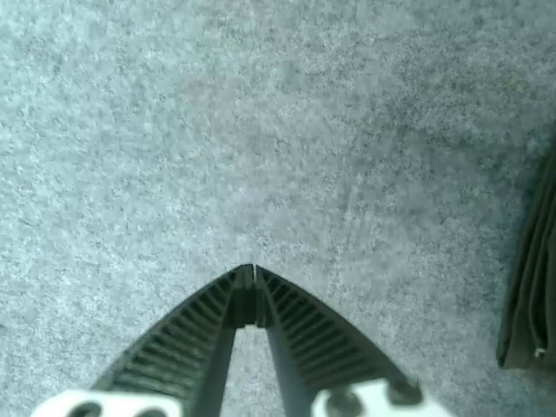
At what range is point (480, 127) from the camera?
9.20 inches

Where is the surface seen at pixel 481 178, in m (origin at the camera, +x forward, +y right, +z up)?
(0.237, 0.124, 0.019)

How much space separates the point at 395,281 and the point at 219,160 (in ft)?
0.45

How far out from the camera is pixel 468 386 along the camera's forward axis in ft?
0.81

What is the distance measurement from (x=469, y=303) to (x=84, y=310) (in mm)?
257

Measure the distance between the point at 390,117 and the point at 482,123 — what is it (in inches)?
2.10

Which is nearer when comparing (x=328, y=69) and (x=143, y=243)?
(x=328, y=69)

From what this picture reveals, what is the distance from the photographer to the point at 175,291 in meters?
0.27

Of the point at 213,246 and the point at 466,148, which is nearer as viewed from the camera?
the point at 466,148

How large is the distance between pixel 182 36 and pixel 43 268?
0.19 m

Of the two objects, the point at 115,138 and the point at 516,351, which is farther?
the point at 115,138

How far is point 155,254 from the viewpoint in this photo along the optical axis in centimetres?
26.8

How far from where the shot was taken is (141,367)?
0.289 feet

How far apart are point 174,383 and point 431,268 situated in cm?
20.1

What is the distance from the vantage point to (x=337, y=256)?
0.827 feet

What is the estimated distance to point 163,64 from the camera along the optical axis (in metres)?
0.26

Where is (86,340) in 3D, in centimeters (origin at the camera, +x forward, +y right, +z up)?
(28.0, -13.5, -9.3)

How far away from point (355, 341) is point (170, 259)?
0.635 ft

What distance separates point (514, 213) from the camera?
0.776 ft

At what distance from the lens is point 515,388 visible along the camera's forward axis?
0.801 feet

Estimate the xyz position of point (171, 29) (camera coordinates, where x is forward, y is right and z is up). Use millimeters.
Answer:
(253, -67, 115)
